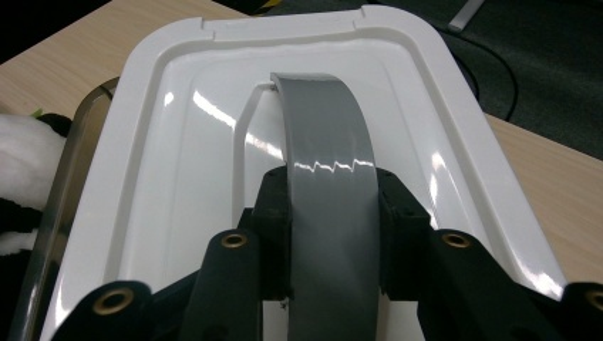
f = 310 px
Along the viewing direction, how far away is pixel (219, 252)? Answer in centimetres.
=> ~6.8 cm
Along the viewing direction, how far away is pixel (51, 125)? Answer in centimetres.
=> ~27.4 cm
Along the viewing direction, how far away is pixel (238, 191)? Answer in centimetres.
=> ~18.6 cm
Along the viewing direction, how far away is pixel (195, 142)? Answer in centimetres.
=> ~20.5 cm
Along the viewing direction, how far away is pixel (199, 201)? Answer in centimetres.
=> ~18.5 cm
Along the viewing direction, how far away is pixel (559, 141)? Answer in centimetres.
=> ~117.0 cm
